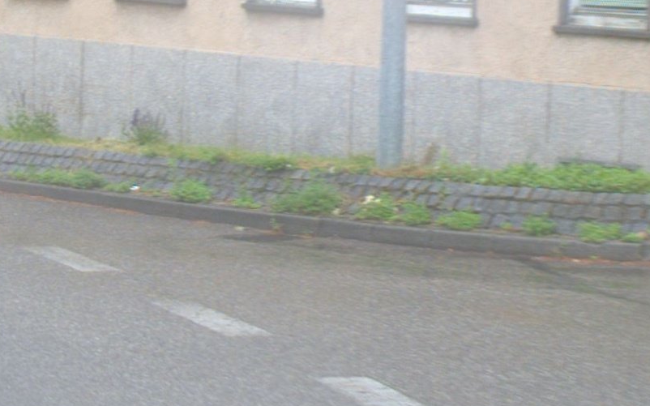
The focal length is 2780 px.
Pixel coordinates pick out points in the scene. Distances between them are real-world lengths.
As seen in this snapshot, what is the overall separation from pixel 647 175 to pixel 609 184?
10.9 inches

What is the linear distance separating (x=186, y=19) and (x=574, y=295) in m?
10.6

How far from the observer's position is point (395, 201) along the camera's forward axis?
1853 cm

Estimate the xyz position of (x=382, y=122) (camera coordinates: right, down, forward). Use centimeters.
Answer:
(49, -68, 2380)

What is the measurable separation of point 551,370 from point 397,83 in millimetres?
11423

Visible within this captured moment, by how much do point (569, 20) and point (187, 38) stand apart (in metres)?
4.62

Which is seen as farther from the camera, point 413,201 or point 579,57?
point 579,57

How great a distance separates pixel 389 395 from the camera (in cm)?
1160

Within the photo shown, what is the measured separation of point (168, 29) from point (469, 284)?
10314 millimetres

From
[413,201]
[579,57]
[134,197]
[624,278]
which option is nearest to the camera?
[624,278]

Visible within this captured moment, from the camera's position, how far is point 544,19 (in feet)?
73.5

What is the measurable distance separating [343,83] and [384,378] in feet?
39.1

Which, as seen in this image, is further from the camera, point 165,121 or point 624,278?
point 165,121

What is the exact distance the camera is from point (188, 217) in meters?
19.9

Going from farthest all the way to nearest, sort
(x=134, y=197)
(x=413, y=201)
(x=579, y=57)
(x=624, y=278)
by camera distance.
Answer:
1. (x=579, y=57)
2. (x=134, y=197)
3. (x=413, y=201)
4. (x=624, y=278)

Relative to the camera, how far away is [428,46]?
64.2 feet

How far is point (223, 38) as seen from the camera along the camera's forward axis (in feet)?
82.7

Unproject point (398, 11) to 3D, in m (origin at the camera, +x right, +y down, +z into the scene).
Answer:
(0.62, -1.61, 23.56)

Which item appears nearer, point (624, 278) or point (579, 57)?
point (624, 278)

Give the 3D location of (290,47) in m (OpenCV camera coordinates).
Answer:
(-0.31, -1.37, 24.63)

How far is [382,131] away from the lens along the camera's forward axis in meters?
23.8

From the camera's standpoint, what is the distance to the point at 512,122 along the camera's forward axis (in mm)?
22681

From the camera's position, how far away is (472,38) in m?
23.0
